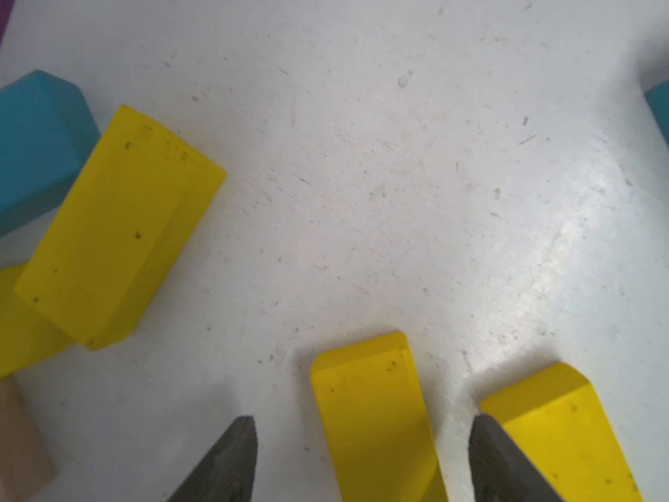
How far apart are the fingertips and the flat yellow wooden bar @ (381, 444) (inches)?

0.5 in.

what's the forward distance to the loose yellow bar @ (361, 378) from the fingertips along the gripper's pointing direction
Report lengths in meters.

0.006 m.

